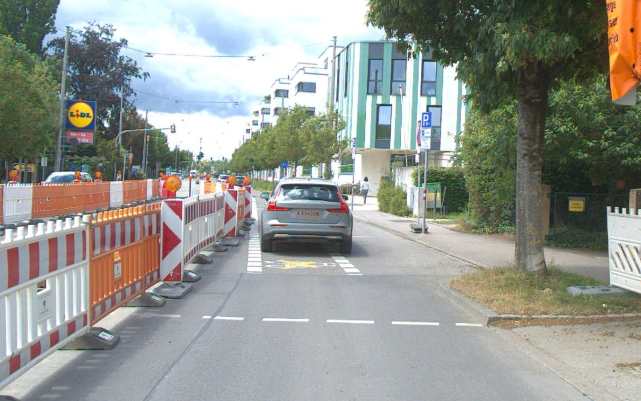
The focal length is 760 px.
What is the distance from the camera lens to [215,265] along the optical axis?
515 inches

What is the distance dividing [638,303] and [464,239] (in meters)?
10.7

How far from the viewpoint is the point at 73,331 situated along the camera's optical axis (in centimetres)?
642

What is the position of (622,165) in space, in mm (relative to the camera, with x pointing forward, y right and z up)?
(19165, 7747, 849)

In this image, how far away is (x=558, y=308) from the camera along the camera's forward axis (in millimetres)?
8494

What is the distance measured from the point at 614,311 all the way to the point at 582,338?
4.71 ft

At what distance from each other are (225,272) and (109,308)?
4673 mm

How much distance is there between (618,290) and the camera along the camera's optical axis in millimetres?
9554

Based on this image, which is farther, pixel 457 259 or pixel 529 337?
pixel 457 259

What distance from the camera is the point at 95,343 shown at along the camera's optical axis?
22.2 ft

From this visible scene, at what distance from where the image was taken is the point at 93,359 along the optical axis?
21.4 ft

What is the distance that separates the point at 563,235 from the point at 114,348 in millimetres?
14551

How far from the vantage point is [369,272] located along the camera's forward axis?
41.2 ft

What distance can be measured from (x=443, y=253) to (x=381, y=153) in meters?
46.3

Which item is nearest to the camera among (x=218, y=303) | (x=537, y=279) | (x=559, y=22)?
(x=559, y=22)

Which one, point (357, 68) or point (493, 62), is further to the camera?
point (357, 68)

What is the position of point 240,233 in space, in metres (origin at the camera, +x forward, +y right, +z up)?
(19.81, -2.05, -0.80)

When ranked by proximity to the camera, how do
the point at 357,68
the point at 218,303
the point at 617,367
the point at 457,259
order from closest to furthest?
the point at 617,367
the point at 218,303
the point at 457,259
the point at 357,68

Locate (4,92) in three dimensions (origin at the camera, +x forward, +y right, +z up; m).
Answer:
(38.77, -15.65, 5.11)

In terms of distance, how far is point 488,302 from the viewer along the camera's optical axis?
9.04m

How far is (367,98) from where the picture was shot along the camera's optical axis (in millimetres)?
58012

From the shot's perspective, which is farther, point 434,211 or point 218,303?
point 434,211

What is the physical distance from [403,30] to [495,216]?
34.4ft
